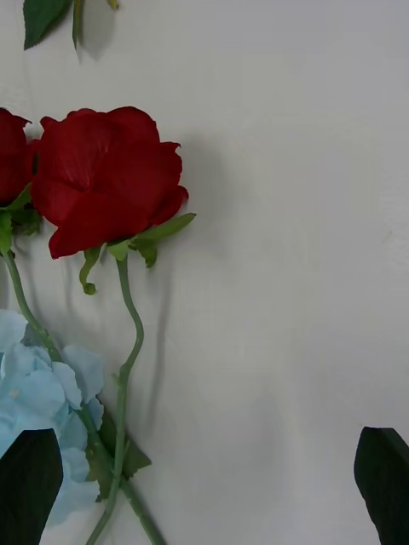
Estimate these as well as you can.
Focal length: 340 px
**Question:** Estimate depth: pixel (82, 228).
Options: 607 millimeters | 307 millimeters | 1202 millimeters | 155 millimeters
**Answer:** 155 millimeters

**Question:** Which is closer: the red flowers @ (106, 188), pixel (385, 234)?
Options: the red flowers @ (106, 188) | pixel (385, 234)
**Answer:** the red flowers @ (106, 188)

**Question:** At what distance from the camera does pixel (167, 19) appear?
Options: 369 millimeters | 206 millimeters | 662 millimeters | 1189 millimeters
**Answer:** 206 millimeters

**Question:** Could you check which is nearer to the camera, pixel (106, 100) or pixel (377, 387)?
Options: pixel (377, 387) | pixel (106, 100)
**Answer:** pixel (377, 387)

